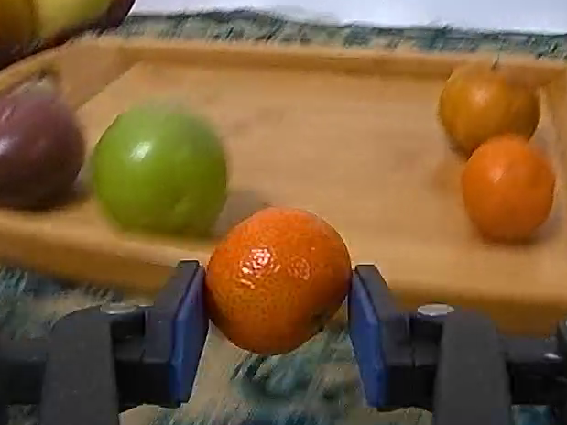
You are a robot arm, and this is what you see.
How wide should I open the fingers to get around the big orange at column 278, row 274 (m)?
0.027 m
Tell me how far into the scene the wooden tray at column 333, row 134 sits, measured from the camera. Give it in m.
0.387 m
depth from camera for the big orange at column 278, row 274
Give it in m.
0.132 m
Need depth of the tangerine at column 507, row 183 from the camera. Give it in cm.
26.6 cm
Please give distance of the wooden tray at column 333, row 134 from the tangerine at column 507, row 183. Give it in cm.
13.6 cm
